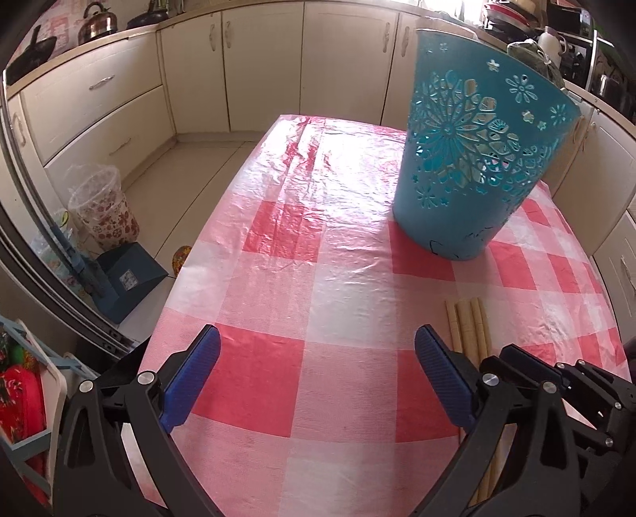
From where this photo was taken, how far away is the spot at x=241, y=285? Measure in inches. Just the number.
5.9

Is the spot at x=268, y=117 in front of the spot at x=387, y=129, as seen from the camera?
No

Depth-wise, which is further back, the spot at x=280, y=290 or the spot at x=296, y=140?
spot at x=296, y=140

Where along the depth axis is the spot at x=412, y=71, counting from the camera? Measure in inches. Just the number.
28.0

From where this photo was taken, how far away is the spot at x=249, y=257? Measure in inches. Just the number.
6.5

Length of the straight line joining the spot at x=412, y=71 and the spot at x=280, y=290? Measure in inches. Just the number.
40.8

